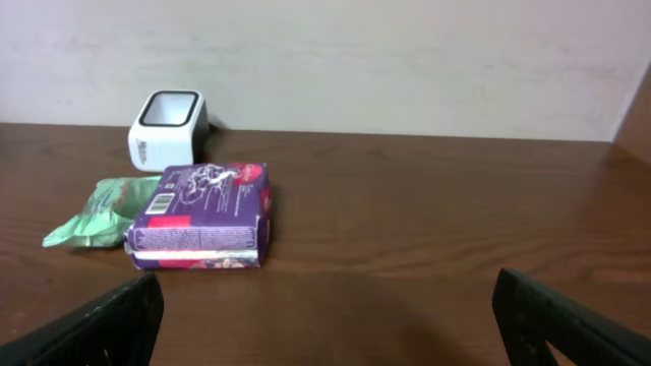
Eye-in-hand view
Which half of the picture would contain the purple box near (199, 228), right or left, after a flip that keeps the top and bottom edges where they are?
right

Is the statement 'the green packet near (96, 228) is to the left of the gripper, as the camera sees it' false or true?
true

